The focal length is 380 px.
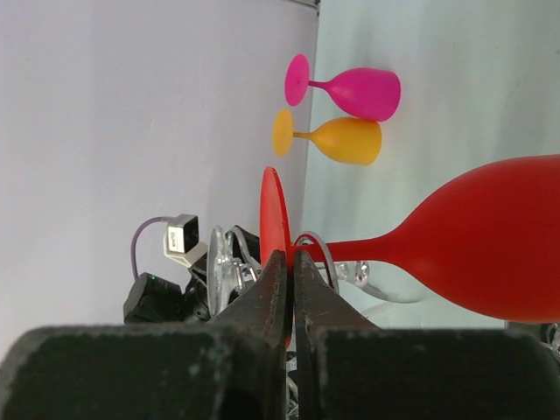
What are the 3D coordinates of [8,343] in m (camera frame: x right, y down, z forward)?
(-0.534, 0.263, 0.752)

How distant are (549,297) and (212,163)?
777 mm

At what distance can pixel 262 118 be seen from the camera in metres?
0.886

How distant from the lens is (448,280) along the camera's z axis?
0.471 ft

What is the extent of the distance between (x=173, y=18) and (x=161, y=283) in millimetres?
560

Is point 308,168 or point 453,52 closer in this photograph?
point 453,52

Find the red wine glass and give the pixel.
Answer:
(532, 237)

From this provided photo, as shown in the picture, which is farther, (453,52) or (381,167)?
(381,167)

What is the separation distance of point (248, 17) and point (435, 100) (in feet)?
1.647

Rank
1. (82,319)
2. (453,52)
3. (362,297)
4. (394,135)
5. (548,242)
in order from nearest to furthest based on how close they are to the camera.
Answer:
(548,242), (453,52), (394,135), (362,297), (82,319)

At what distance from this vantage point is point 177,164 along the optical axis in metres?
0.826

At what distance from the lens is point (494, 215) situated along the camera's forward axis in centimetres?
13.9

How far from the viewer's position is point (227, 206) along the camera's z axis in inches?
35.05

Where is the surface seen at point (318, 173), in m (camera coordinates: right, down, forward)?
(0.084, -0.079, 0.817)

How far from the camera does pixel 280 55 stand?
87.8cm

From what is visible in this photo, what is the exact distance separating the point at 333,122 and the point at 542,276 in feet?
1.680

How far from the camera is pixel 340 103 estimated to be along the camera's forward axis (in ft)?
1.919

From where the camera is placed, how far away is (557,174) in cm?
14.3
